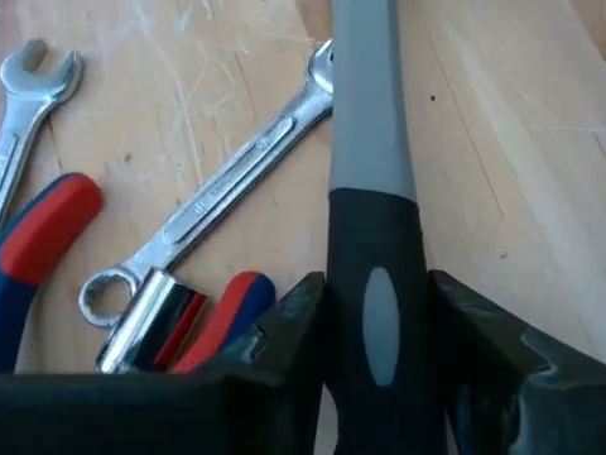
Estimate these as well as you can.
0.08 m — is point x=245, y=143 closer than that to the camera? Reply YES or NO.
NO.
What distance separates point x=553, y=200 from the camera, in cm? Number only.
11.2
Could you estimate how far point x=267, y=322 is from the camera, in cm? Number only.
7.7
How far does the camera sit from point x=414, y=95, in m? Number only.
0.124
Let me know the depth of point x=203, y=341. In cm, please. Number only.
9.7
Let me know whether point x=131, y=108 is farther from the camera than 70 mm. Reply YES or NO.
YES.
